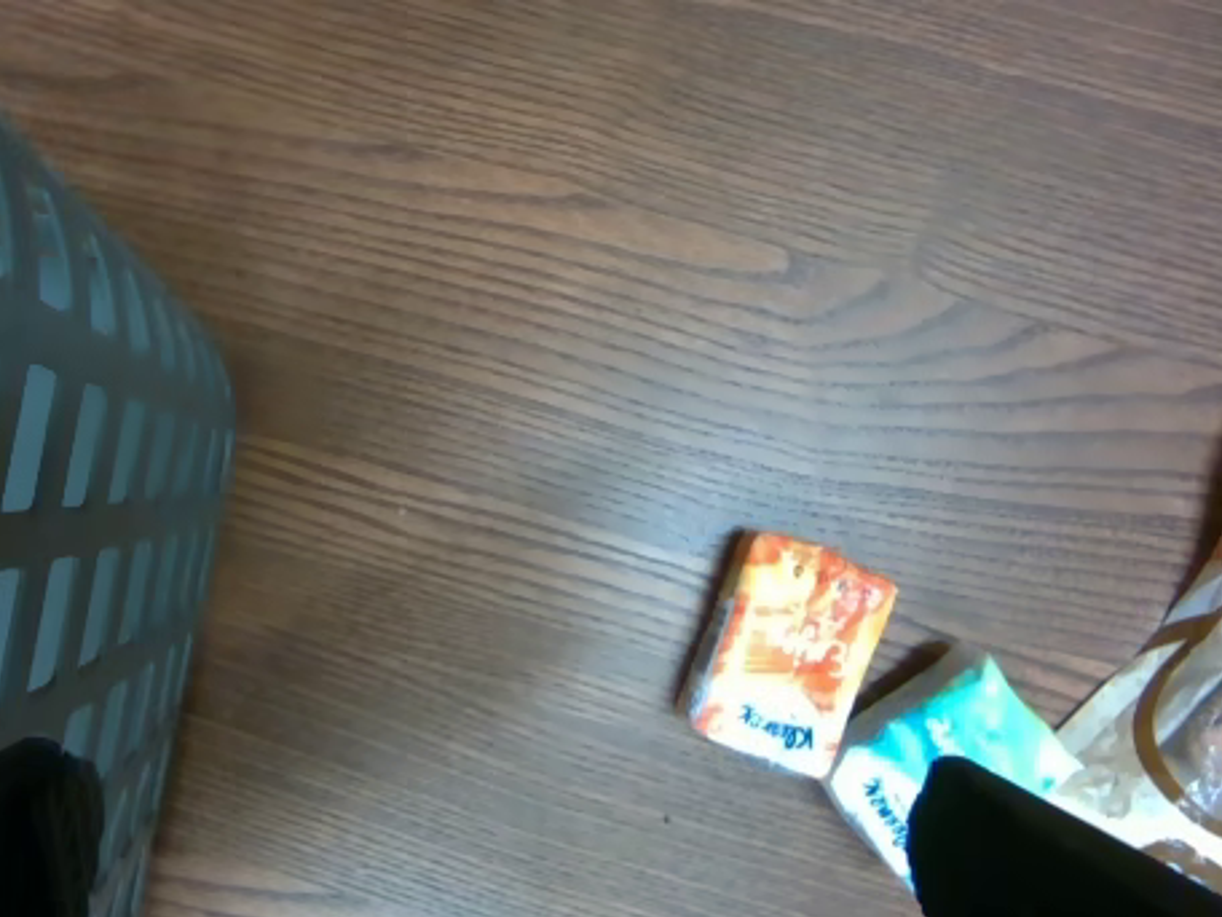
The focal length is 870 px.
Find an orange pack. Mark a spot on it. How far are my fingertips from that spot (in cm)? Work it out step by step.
Where the fingertips would meet: pixel (487, 794), depth: about 9.5 cm
Orange pack: pixel (805, 604), depth: about 30.5 cm
Ahead = object depth - fingertip depth = 30.5 - 9.5 = 21.0 cm
Right of the fingertips: about 10.9 cm
Down from the fingertips: about 0.8 cm
Straight-line distance = sqrt(ahead^2 + right^2 + down^2) = sqrt(21.0^2 + 10.9^2 + 0.8^2) = 23.7 cm
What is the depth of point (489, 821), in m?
0.333
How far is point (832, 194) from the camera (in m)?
0.333
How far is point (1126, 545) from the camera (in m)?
0.328
